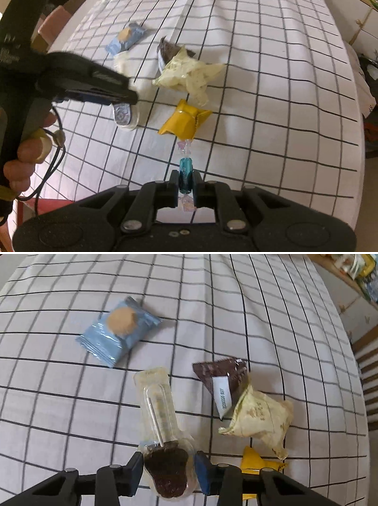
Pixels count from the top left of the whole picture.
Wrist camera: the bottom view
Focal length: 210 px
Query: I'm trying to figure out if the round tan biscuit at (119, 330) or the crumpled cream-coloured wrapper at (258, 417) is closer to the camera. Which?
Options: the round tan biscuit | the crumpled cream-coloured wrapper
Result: the crumpled cream-coloured wrapper
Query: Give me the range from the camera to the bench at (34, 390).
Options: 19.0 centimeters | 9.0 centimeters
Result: 19.0 centimeters
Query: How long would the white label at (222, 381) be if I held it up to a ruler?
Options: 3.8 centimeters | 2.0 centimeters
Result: 3.8 centimeters
